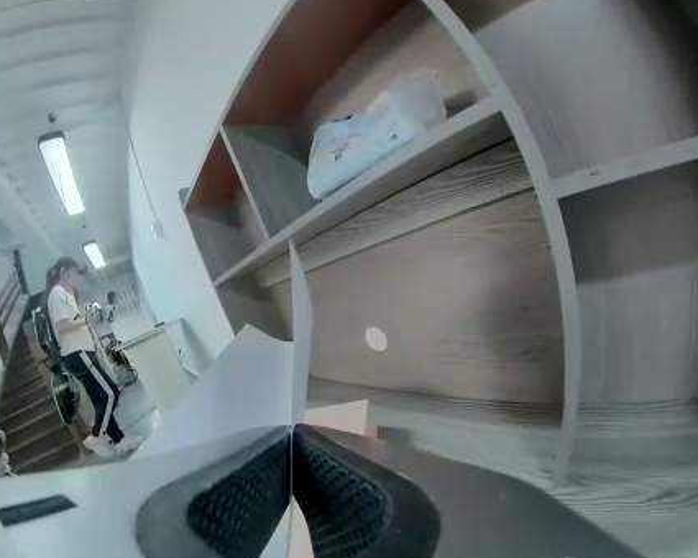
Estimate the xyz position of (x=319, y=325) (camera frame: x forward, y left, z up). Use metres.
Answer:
(0.554, 0.066, -0.106)

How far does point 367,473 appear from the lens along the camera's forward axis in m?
0.064

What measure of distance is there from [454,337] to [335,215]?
244mm

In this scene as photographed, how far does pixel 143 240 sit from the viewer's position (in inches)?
71.37

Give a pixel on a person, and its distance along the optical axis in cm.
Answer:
(81,347), 98.1 cm

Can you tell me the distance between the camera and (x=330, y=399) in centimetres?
50.2

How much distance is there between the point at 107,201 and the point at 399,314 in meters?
3.539

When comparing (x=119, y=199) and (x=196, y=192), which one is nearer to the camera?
(x=196, y=192)

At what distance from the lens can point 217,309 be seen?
100.6cm

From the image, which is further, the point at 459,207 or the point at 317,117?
the point at 317,117

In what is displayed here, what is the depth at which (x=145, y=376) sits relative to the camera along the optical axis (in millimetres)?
1123

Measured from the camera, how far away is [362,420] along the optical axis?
1.051ft

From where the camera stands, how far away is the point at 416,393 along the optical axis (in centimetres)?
43.3

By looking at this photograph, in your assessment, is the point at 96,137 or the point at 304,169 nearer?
the point at 304,169

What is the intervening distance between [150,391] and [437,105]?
71.92 inches

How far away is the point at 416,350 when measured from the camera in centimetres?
41.1

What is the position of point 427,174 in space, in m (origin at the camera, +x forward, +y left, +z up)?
(0.290, -0.096, 0.123)

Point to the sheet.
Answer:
(206, 396)

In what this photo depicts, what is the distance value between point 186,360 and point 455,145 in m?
2.950
